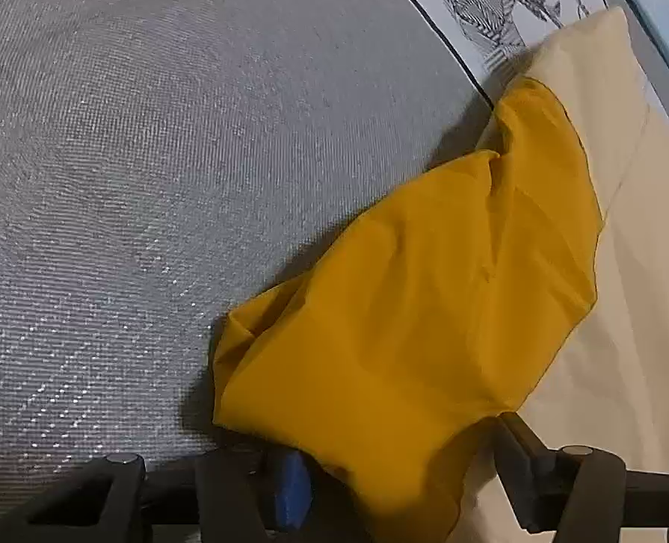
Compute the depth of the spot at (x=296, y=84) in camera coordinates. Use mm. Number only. 198
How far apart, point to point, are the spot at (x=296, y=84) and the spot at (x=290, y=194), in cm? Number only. 4.7
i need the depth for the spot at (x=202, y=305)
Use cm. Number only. 15.3
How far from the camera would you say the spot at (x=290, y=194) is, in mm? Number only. 182
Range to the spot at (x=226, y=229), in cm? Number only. 16.4
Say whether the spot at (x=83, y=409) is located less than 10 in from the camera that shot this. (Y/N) Y
